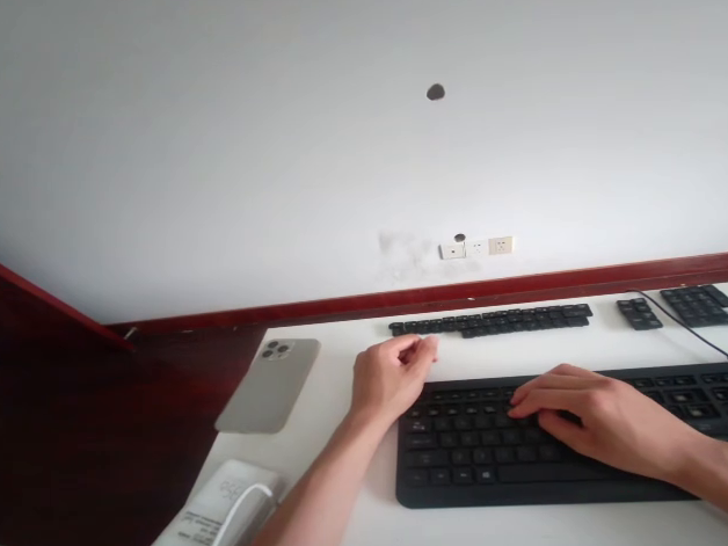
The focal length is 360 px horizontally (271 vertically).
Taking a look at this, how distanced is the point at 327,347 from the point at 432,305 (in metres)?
1.053

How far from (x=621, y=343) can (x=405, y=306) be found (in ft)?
3.843

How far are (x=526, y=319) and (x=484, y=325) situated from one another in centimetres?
5.5

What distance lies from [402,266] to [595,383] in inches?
47.06

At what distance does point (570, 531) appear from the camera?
0.690 ft

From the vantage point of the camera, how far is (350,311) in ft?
5.332

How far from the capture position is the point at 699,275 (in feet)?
3.823

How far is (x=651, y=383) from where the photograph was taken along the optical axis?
29.5 centimetres

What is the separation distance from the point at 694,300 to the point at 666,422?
0.265m

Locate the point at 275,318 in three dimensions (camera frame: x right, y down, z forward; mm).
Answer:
(-396, 287, 1734)

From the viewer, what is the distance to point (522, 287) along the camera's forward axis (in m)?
1.374

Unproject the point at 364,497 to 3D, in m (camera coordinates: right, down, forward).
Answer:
(-0.001, 0.253, 0.281)

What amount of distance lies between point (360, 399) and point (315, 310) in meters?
1.373

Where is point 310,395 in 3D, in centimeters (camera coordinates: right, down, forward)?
(-6.3, 19.2, 42.1)

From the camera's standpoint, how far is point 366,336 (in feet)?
1.606

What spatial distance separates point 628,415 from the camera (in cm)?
21.9

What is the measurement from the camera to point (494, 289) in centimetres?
139.8

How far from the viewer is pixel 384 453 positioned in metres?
0.310
